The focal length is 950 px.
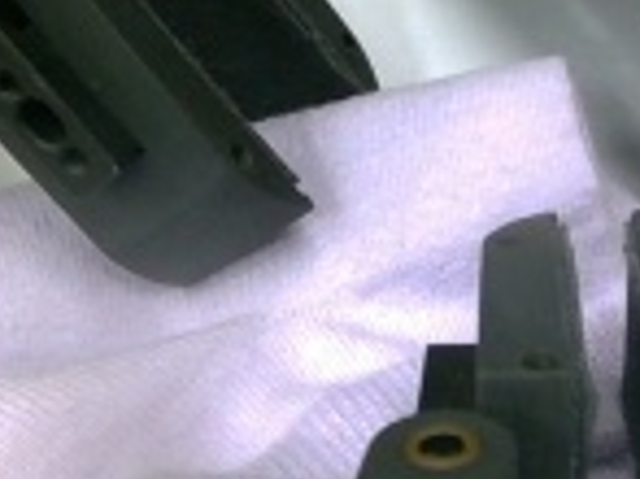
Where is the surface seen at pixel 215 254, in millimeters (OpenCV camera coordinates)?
(-11, 2, 106)

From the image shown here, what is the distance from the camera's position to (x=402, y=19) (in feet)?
0.575

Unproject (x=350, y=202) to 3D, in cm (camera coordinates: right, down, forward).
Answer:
(0.4, -0.4, 10.8)

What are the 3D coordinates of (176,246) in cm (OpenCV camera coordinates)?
(-1.5, 0.1, 10.8)

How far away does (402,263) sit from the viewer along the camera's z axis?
103mm

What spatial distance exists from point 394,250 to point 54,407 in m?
0.038

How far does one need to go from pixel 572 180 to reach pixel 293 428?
39 mm

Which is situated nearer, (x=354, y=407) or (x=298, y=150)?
(x=354, y=407)

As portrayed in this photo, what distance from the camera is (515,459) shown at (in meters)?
0.063

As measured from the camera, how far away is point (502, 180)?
0.338 ft

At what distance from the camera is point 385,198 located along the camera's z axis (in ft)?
0.351

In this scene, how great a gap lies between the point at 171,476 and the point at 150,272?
22 millimetres

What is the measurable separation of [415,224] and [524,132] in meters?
0.016

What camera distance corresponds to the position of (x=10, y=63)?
0.111 meters

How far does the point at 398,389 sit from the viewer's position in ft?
0.318

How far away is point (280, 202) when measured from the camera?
0.337 ft

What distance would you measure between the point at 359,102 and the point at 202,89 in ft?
0.062

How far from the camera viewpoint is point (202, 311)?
0.108 meters
